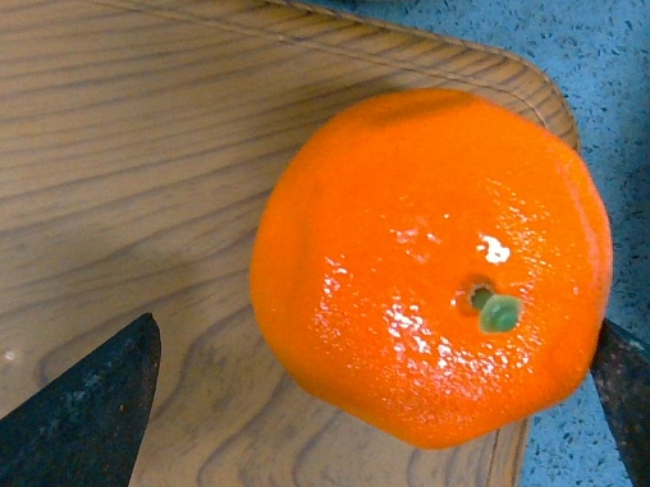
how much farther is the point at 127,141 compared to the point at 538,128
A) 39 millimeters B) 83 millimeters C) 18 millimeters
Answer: A)
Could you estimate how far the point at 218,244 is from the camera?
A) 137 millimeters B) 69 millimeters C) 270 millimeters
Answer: A)
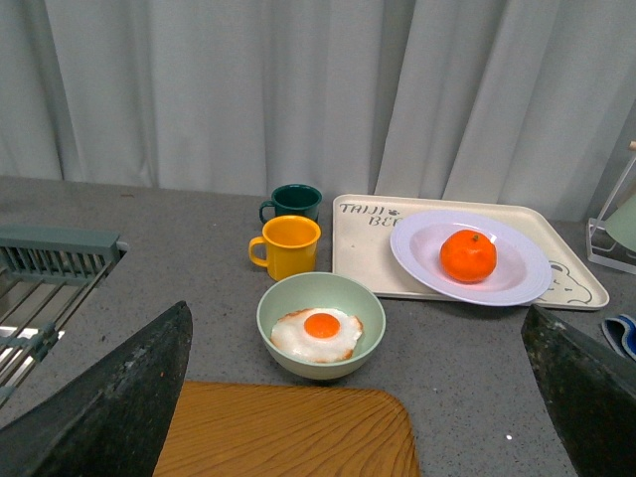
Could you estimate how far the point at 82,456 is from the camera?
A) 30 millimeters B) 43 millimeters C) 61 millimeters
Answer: C)
